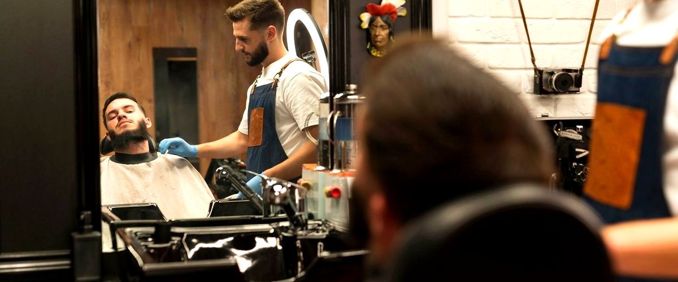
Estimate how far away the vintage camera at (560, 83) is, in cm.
235.2
